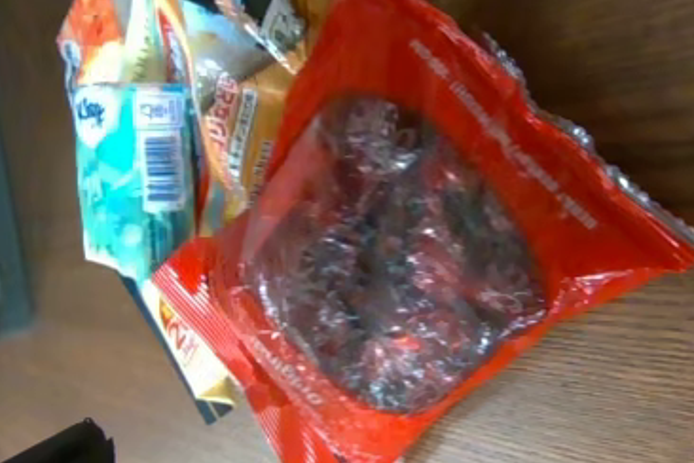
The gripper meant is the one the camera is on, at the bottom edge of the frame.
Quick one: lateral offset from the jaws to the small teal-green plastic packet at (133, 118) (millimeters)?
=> left 101 millimeters
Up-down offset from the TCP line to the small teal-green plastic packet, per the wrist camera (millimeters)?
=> up 16 millimeters
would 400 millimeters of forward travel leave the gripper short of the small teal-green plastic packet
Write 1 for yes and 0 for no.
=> 0
